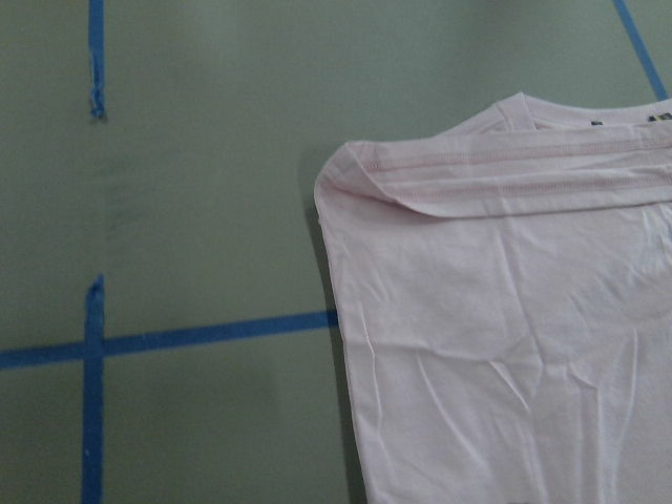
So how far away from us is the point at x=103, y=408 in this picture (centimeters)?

25 cm, roughly.

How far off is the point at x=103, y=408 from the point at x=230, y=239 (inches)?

4 in or so.

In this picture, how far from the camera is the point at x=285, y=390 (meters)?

0.26 m or so.

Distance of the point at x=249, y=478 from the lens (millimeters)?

Around 245 mm.

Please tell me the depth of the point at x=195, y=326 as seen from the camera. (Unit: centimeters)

Looks like 27 cm.

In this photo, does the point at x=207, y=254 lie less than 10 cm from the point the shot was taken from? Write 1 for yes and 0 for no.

0

